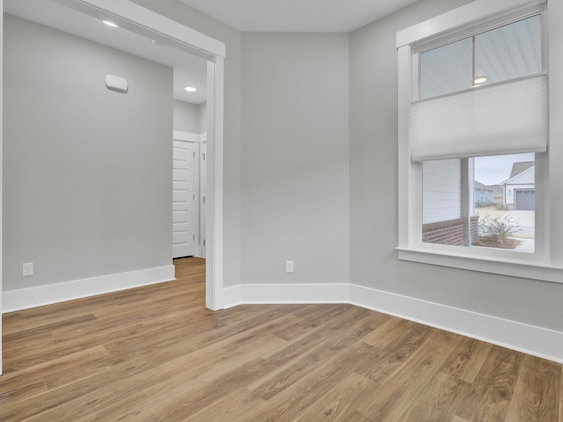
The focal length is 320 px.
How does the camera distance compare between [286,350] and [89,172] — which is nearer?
[286,350]

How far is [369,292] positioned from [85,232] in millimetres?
3009

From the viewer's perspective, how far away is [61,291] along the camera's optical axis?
317cm

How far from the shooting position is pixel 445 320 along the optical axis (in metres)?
2.52

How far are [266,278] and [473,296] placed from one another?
5.79 ft

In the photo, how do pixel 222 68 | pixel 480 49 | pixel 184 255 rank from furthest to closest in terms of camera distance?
pixel 184 255 > pixel 222 68 > pixel 480 49

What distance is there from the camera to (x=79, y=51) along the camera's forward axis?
3305 mm

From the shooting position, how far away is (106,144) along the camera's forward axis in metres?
3.52

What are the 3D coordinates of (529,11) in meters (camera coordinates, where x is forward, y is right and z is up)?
(2.17, 1.70, 1.37)

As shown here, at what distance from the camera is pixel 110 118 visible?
11.6 ft

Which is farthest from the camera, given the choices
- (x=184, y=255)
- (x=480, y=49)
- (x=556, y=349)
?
(x=184, y=255)

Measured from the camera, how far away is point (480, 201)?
2.51 meters

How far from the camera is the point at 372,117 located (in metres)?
2.94

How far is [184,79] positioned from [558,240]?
14.7 ft

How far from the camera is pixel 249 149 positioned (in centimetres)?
310

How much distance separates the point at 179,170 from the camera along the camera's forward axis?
5497 mm

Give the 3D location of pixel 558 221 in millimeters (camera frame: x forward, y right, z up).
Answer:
(2026, 1765, -67)

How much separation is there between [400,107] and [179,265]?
3866 mm

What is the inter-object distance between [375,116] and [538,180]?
52.8 inches

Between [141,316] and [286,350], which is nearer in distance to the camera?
[286,350]

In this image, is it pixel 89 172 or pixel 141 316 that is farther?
pixel 89 172

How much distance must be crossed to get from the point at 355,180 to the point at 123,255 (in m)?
2.75

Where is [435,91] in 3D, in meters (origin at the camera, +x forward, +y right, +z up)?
(2.66, 1.29, 1.00)
